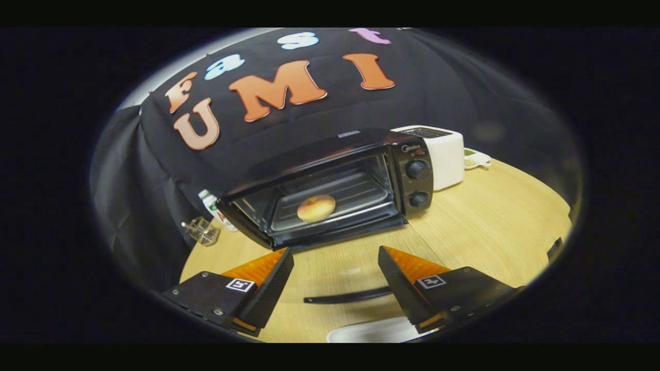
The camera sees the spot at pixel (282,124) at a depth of 67.5cm.
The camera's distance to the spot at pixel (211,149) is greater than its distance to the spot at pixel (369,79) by 13.7cm.
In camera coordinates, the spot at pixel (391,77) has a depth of 55.0cm.
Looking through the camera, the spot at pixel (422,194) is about 24.5cm away.
